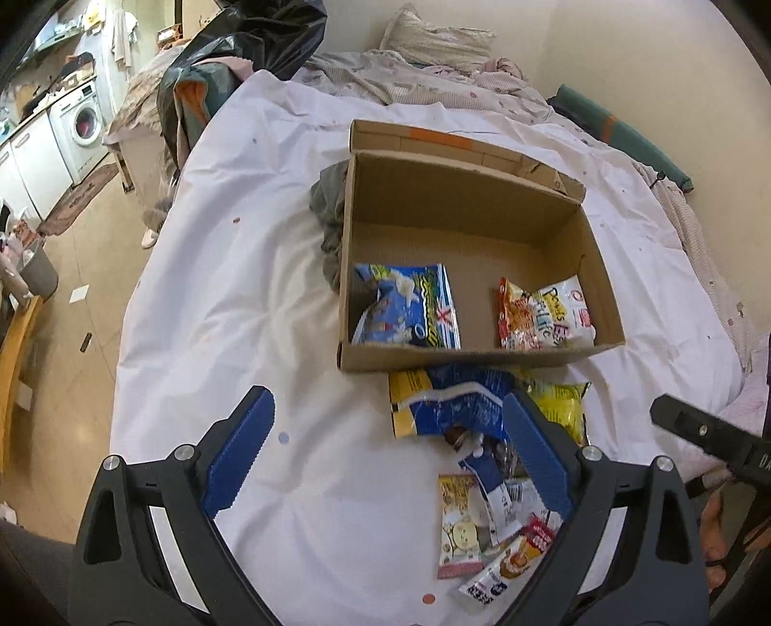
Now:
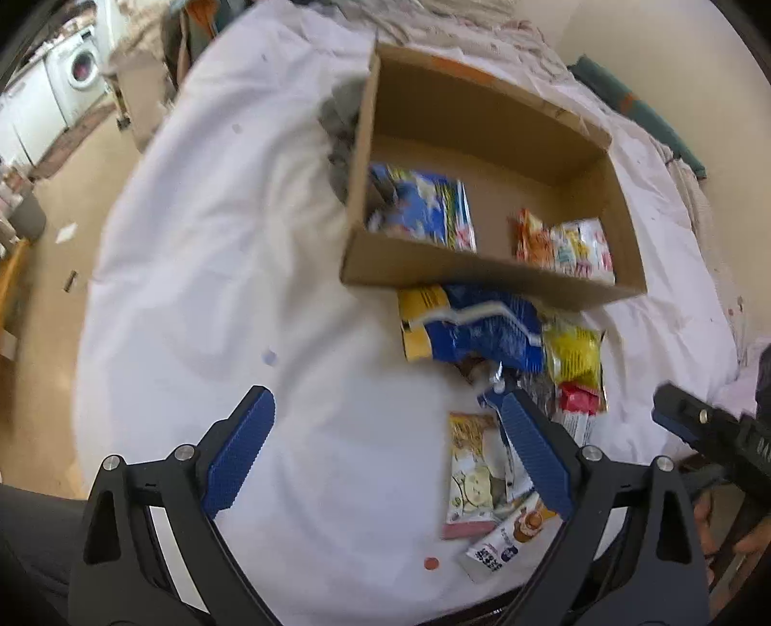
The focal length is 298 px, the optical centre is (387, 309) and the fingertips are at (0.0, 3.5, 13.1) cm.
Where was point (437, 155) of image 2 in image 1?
[419, 240]
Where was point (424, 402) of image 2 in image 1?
[414, 468]
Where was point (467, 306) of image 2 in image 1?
[447, 386]
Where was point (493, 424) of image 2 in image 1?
[475, 482]
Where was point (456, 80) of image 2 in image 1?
[428, 166]
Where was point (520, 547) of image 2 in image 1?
[508, 583]
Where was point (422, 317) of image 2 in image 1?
[408, 399]
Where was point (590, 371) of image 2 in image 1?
[569, 426]
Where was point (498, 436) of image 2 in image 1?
[480, 493]
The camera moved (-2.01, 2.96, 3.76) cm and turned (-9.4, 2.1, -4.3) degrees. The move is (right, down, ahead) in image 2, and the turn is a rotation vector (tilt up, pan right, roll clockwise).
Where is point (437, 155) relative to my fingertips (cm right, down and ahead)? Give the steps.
Match in image 1: (419, 240)
Lens distortion: too large to triangulate
Depth ≈ 29.5 cm
Right of the camera ≈ 5.6 cm
Down from the camera ≈ -17.0 cm
From the fingertips = (right, down, depth) − fingertips = (5.6, -17.0, 29.5) − (0.0, 3.5, 13.1) = (5.6, -20.5, 16.4) cm
Would the fingertips close on that exact spot? no
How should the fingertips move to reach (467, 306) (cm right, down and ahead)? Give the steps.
Match in image 1: (447, 386)
Lens distortion: small
Without the rotation = (447, 386) rotated by (9.4, -2.1, 4.3) degrees = (430, 339)
Parallax in x = 430 − 467 = -37 px
Pixels from centre = 430 − 387 = 43 px
Depth = (focal length × move right − pixels from centre × move ahead) ÷ parallax = (298 × (-2.01) − 43 × 3.76) ÷ (-37) = (-598.98 − 161.68) ÷ (-37) = -760.66 ÷ (-37) = 20.6 cm
Right of the camera ≈ 5.7 cm
Down from the camera ≈ -0.2 cm
From the fingertips = (right, down, depth) − fingertips = (5.7, -0.2, 20.6) − (0.0, 3.5, 13.1) = (5.7, -3.7, 7.5) cm
Would the fingertips close on that exact spot? no
